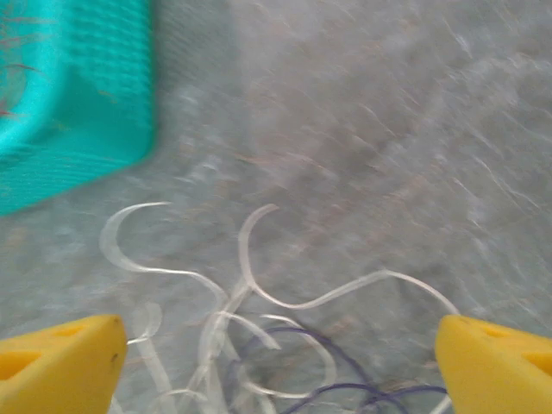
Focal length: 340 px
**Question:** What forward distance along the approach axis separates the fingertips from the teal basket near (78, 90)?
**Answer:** 0.118 m.

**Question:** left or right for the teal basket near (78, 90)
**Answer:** Left.

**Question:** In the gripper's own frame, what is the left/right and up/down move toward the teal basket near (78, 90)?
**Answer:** 0.108 m to the left / 0.049 m up.

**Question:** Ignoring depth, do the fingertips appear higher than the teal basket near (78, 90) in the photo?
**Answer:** No.

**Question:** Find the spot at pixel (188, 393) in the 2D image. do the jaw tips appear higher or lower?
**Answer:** Higher.

